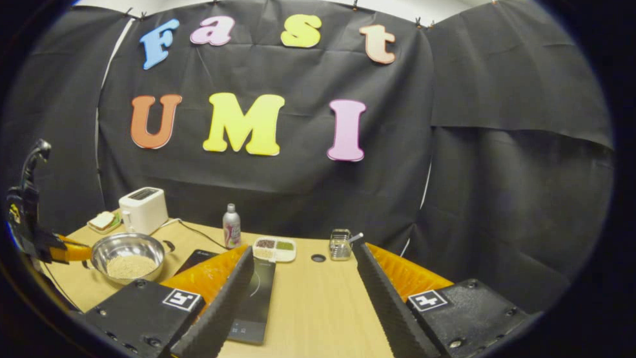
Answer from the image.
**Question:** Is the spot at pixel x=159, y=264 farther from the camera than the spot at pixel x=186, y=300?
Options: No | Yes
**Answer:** Yes

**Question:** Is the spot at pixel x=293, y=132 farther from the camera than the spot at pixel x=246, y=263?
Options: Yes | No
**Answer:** Yes

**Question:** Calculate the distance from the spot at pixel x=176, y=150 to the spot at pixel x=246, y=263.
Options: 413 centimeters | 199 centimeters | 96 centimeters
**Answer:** 96 centimeters

